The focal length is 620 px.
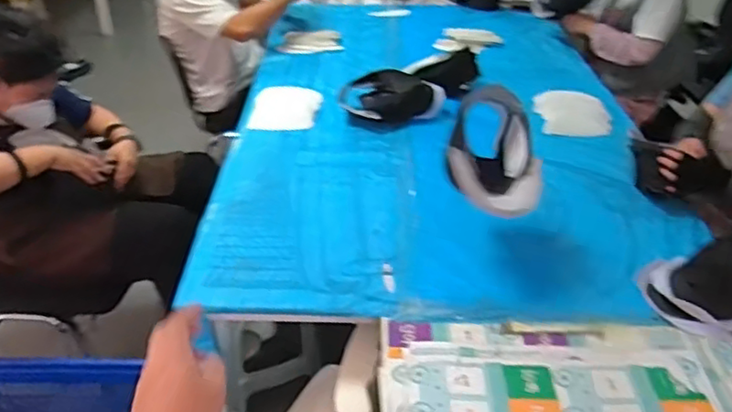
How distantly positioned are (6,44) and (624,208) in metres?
1.558

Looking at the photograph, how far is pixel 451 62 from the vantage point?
6.637 feet

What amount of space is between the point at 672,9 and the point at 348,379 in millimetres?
1857

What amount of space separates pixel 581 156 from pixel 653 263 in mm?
578

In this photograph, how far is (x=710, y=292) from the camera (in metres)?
1.216

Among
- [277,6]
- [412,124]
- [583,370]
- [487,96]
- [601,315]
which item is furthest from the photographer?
[277,6]

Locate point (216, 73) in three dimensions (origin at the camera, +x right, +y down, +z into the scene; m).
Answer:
(-0.595, -0.526, 2.466)

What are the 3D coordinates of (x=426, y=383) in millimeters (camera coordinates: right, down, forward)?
(106, 308, 1079)

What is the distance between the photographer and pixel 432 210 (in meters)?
1.527

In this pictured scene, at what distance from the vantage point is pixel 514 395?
1075 millimetres

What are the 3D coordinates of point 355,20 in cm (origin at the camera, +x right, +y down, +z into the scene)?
(-4.3, -76.4, 255.7)

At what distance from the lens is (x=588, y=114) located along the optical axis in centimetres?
184.1

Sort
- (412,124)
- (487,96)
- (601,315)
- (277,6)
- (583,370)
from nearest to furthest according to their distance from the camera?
1. (583,370)
2. (601,315)
3. (487,96)
4. (412,124)
5. (277,6)

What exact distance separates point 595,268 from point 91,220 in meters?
1.288

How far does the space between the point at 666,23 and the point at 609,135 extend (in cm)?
76.5

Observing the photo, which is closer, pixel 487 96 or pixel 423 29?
pixel 487 96

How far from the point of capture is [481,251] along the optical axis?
140.6 centimetres

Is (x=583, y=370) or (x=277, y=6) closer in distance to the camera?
(x=583, y=370)

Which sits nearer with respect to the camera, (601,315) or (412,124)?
(601,315)

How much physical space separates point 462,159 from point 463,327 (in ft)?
1.092

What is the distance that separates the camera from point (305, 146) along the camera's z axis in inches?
71.00

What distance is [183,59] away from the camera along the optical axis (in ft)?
7.884

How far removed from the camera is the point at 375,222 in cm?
145.9
